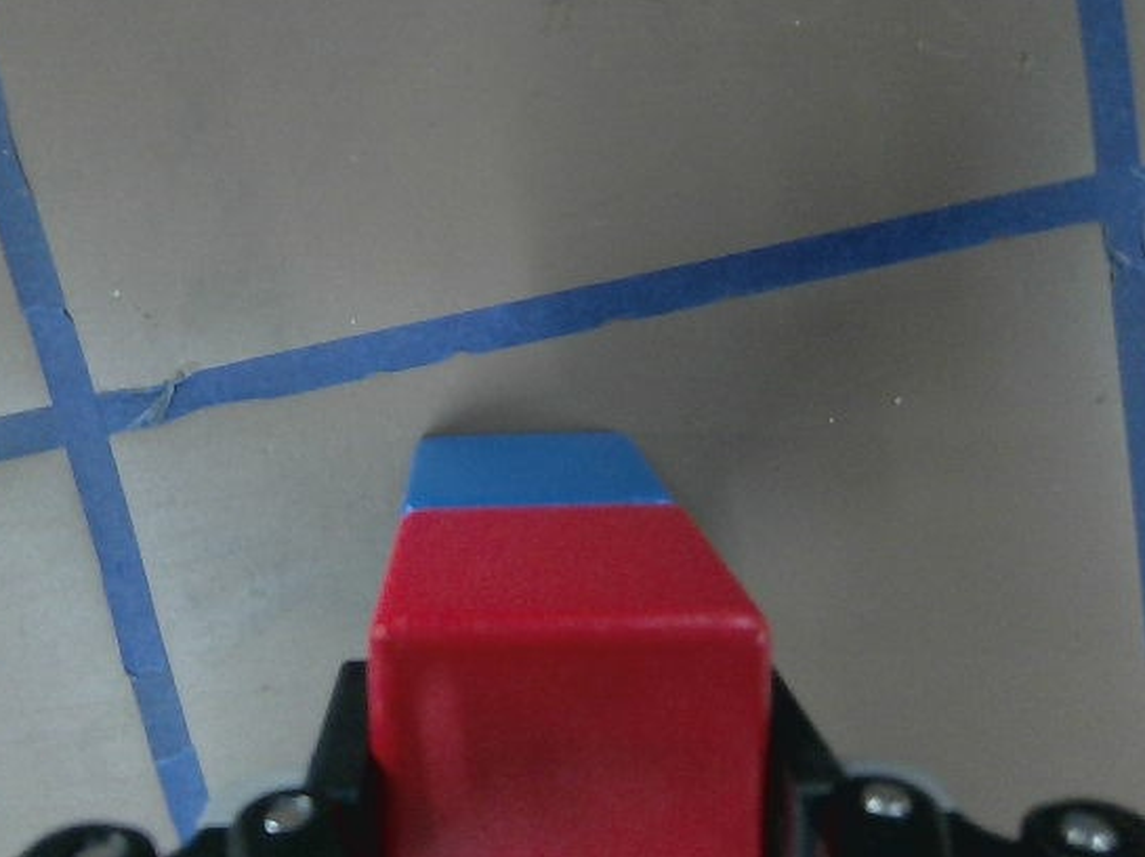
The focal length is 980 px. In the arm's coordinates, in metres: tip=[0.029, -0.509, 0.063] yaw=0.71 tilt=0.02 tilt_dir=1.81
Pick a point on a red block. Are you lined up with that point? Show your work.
Red block: pixel (572, 696)
Where the gripper would land: (553, 708)
Error right in the image: about 0.000 m
Error up in the image: about 0.017 m
Image right, in the arm's axes = (cos(yaw), sin(yaw)) = (cos(0.71), sin(0.71)) = (0.758, 0.652)
Image up, in the arm's axes = (-sin(yaw), cos(yaw)) = (-0.652, 0.758)
Move = error right * image right + error up * image up = 0.000 * (0.758, 0.652) + 0.017 * (-0.652, 0.758) = (-0.011, 0.013) m
New position = tip + move = (0.029, -0.509) + (-0.011, 0.013) = (0.018, -0.496) m
Distance to move = sqrt((-0.011)^2 + 0.013^2) = 0.017 m
Lined up (within 0.02 m)? 0.017 < 0.02, so yes
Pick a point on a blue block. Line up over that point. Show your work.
Blue block: pixel (534, 471)
Where the gripper would land: (553, 708)
Error right in the image: about 0.000 m
Error up in the image: about 0.032 m
Image right, in the arm's axes = (cos(yaw), sin(yaw)) = (cos(0.71), sin(0.71)) = (0.758, 0.652)
Image up, in the arm's axes = (-sin(yaw), cos(yaw)) = (-0.652, 0.758)
Move = error right * image right + error up * image up = 0.000 * (0.758, 0.652) + 0.032 * (-0.652, 0.758) = (-0.021, 0.024) m
New position = tip + move = (0.029, -0.509) + (-0.021, 0.024) = (0.008, -0.485) m
Distance to move = sqrt((-0.021)^2 + 0.024^2) = 0.032 m
Lined up before the move (within 0.02 m)? 0.032 >= 0.02, so no
